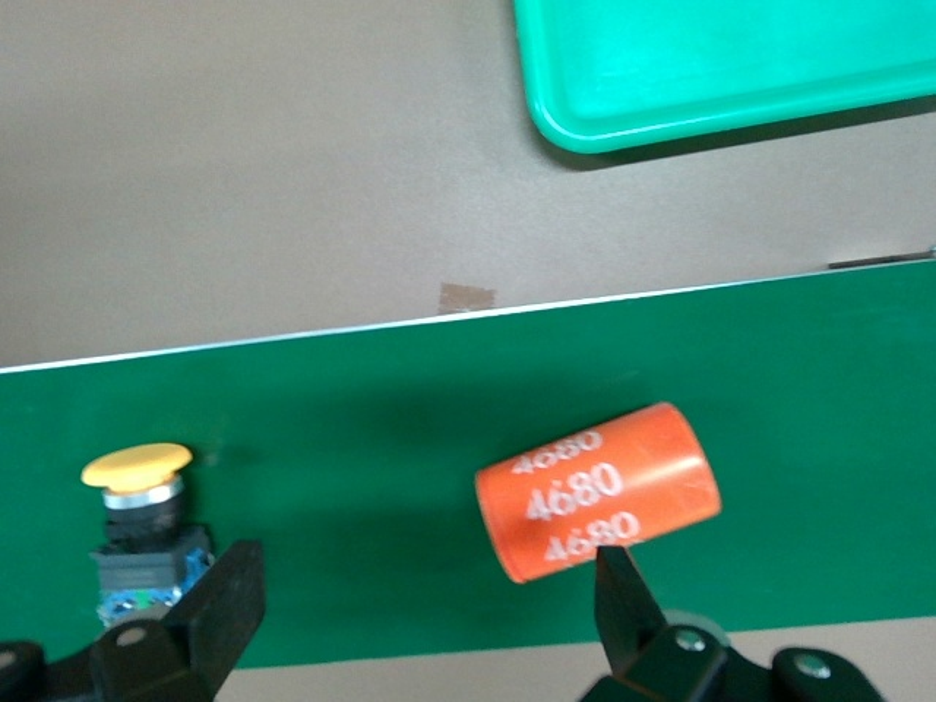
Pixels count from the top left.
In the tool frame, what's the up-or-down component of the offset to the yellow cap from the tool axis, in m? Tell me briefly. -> Shift 0.004 metres up to line up.
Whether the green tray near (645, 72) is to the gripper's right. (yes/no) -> Yes
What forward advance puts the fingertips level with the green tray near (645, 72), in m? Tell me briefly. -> 0.143 metres ahead.
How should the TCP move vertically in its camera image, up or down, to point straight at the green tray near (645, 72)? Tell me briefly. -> Move the hand up.
